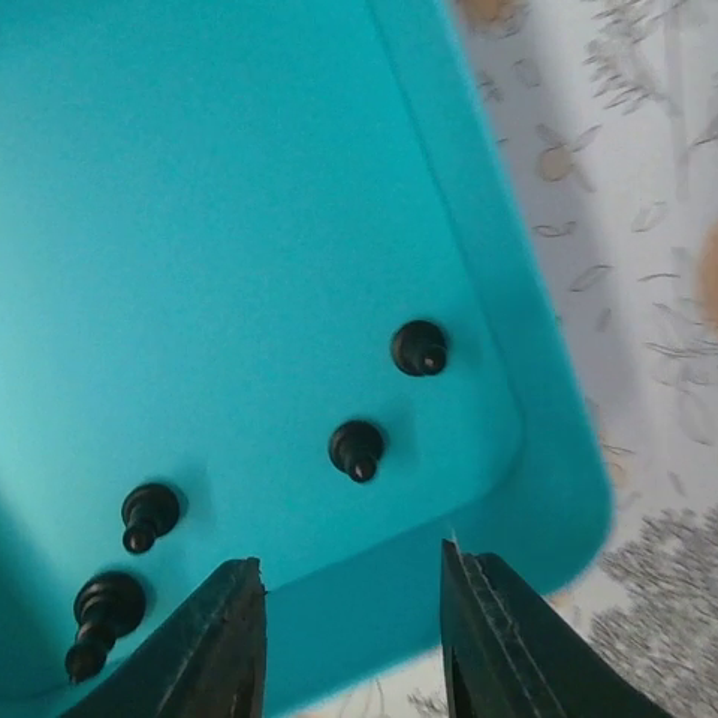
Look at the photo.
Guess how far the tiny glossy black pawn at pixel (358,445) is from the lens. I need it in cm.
Depth: 18.2 centimeters.
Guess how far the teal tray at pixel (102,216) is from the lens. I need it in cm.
Depth: 16.7 centimeters.
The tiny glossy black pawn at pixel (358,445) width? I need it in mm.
That'd be about 15 millimeters.
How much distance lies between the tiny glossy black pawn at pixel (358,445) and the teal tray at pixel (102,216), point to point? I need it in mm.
Just about 92 millimeters.
